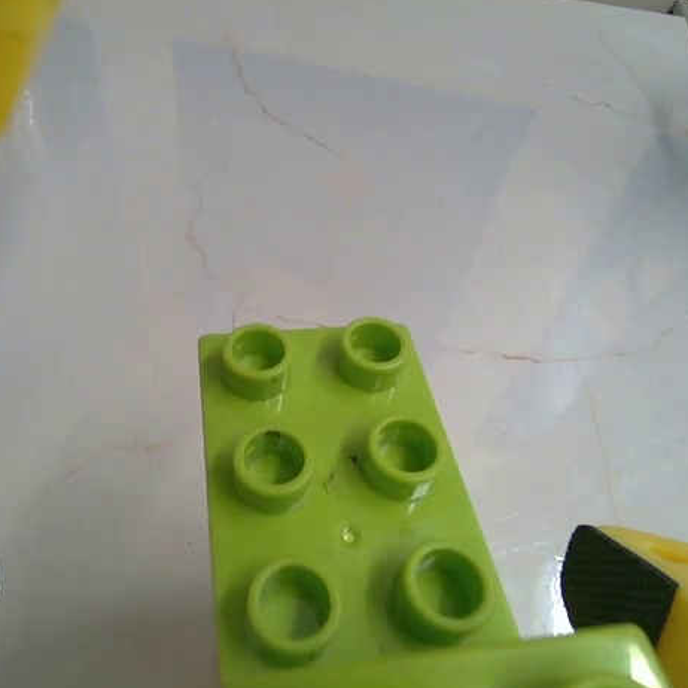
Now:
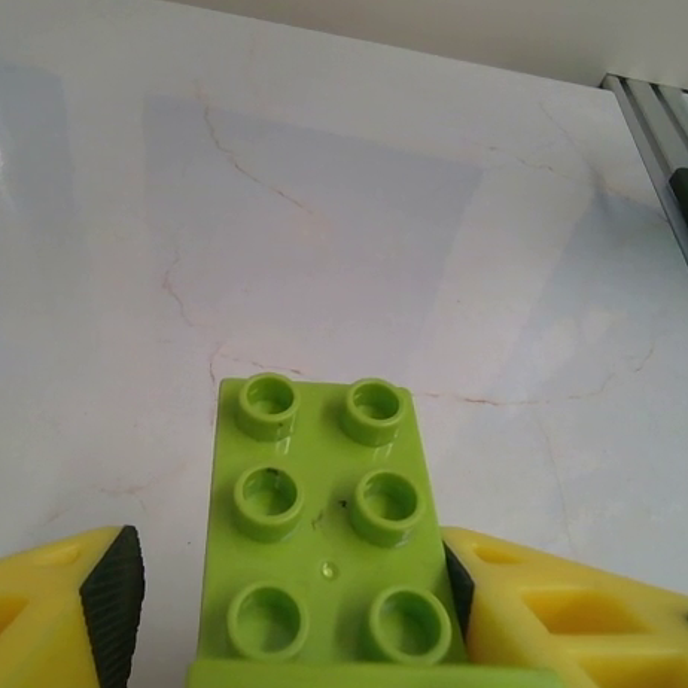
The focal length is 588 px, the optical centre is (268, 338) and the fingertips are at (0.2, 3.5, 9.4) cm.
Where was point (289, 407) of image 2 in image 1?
[281, 360]
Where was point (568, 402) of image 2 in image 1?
[616, 359]
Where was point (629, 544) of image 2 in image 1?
[677, 509]
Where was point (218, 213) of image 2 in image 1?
[244, 160]
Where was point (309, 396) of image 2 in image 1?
[301, 345]
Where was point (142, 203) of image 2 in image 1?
[167, 151]
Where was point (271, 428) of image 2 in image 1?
[263, 385]
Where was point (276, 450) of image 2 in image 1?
[267, 409]
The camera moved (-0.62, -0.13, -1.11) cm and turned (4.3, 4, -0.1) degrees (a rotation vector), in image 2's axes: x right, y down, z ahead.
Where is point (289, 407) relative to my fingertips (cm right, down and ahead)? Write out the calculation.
Match in image 1: (281, 360)
Lens distortion: small
Without the rotation = (281, 360) rotated by (-4.3, -4, 0.1) degrees = (240, 404)
Shift in x = 240 - 289 = -49 px
Pixels from centre = 240 - 268 = -28 px
Depth = (focal length * move right - pixels from centre * move ahead) / shift = (588 * (-0.62) - (-28) * (-1.11)) / (-49) = (-364.56 - 31.08) / (-49) = -395.64 / (-49) = 8.1 cm
Right of the camera = (x - centre x) * depth / focal length = (289 - 268) * 8.1 / 588 = 0.3 cm
Down from the camera = (y - centre y) * depth / focal length = (407 - 338) * 8.1 / 588 = 1.0 cm
From the fingertips = (right, down, depth) - fingertips = (0.3, 1.0, 8.1) - (0.2, 3.5, 9.4) = (0.1, -2.5, -1.3) cm
Between the fingers? no
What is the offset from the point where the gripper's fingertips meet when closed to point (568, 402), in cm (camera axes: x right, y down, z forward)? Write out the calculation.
Match in image 1: (616, 359)
Lens distortion: small
Without the rotation = (616, 359) rotated by (-4.3, -4, 0.1) degrees = (564, 402)
Shift in x = 564 - 568 = -4 px, too small to triangulate
Estimated depth: about 24.5 cm
Right of the camera = (x - centre x) * depth / focal length = (568 - 268) * 24.5 / 588 = 12.5 cm
Down from the camera = (y - centre y) * depth / focal length = (402 - 338) * 24.5 / 588 = 2.7 cm
From the fingertips = (right, down, depth) - fingertips = (12.5, 2.7, 24.5) - (0.2, 3.5, 9.4) = (12.3, -0.8, 15.1) cm
Between the fingers? no
